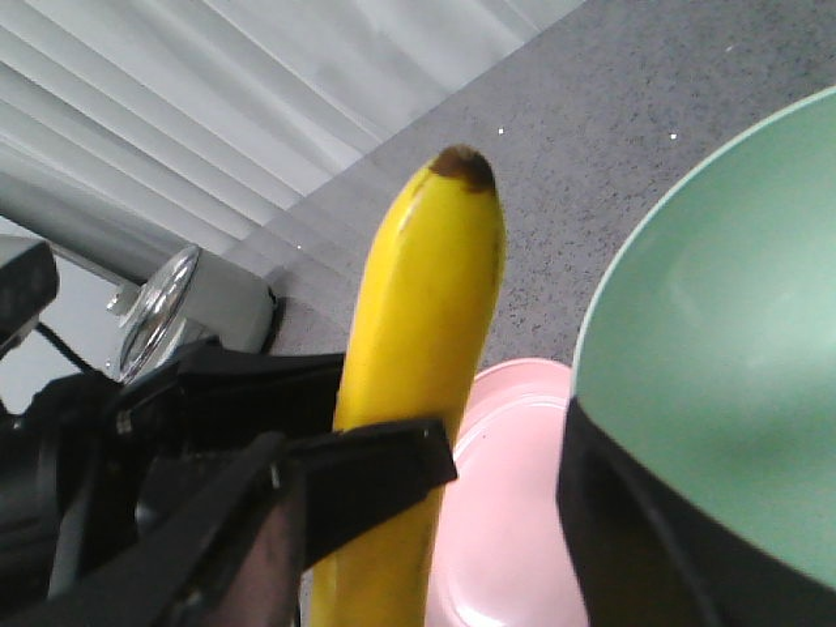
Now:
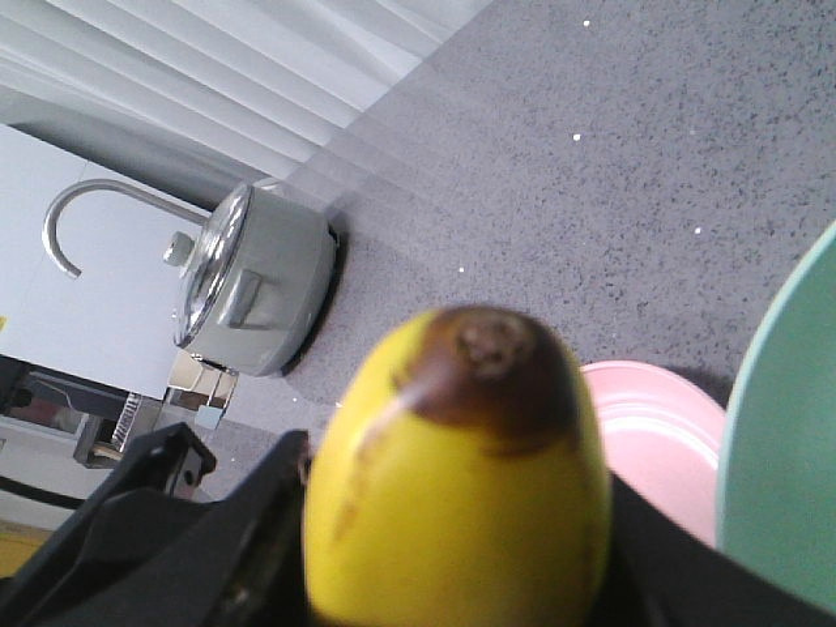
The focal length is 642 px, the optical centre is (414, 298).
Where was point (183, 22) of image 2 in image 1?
[149, 103]
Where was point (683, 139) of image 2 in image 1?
[568, 211]
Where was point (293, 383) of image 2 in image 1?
hidden
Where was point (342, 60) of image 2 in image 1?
[292, 150]
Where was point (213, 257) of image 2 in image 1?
[152, 311]
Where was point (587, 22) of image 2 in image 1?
[501, 131]
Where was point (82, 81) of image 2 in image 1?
[35, 147]
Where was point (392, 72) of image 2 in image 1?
[335, 163]
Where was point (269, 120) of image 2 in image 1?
[214, 199]
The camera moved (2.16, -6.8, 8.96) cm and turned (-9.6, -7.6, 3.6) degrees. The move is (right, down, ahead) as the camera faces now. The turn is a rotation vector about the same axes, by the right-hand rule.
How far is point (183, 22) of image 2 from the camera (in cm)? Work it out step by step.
In image 1: (149, 103)
Lens distortion: small
Without the rotation = (149, 103) rotated by (9.6, 7.6, -3.6) degrees = (216, 6)
Parallax in x = 216 - 183 = 33 px
Pixels from centre = 216 - 414 = -198 px
Depth = (focal length * move right - pixels from centre * move ahead) / parallax = (642 * 2.16 - (-198) * 8.96) / 33 = (1386.72 - (-1774.08)) / 33 = 3160.8 / 33 = 95.8 cm
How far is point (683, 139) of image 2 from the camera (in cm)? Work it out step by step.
In image 1: (568, 211)
Lens distortion: small
Without the rotation = (568, 211) rotated by (9.6, 7.6, -3.6) degrees = (660, 78)
Parallax in y = 78 - 139 = -61 px
Pixels from centre = 78 - 298 = -220 px
Depth = (focal length * move down - pixels from centre * move ahead) / parallax = (642 * (-6.8) - (-220) * 8.96) / (-61) = (-4365.6 - (-1971.2)) / (-61) = -2394.4 / (-61) = 39.3 cm
